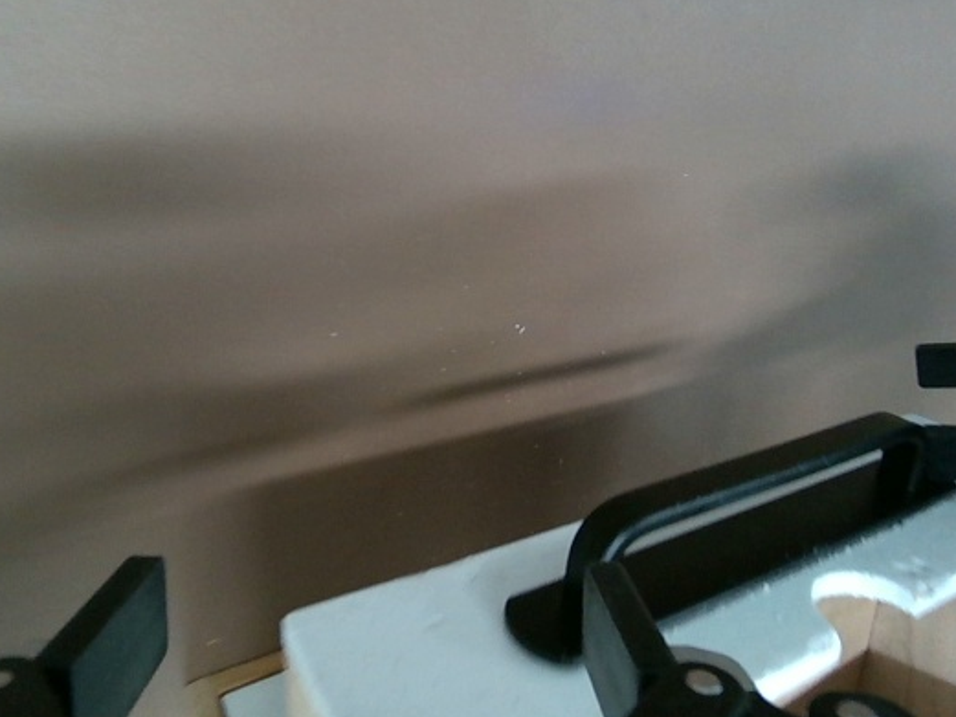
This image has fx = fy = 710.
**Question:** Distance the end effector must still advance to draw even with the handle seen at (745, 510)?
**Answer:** 3.4 in

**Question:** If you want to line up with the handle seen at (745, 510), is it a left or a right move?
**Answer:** right

